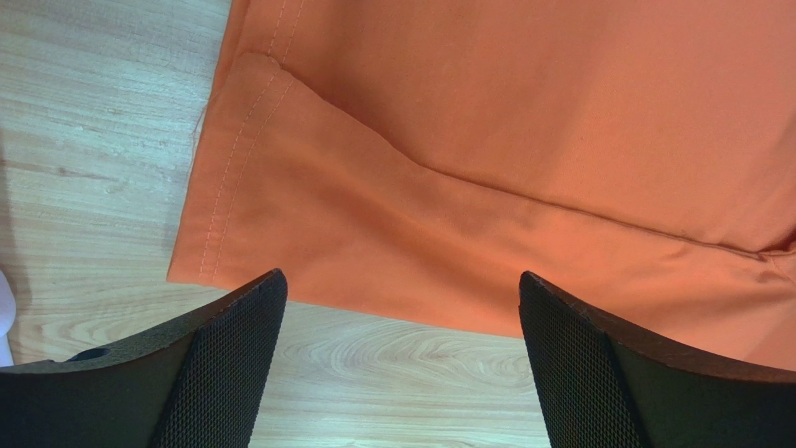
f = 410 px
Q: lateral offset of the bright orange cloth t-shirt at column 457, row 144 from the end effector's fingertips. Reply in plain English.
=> 26 mm right to line up with the bright orange cloth t-shirt at column 457, row 144.
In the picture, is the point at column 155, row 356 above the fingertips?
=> No.
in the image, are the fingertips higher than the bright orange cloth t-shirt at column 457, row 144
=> No.
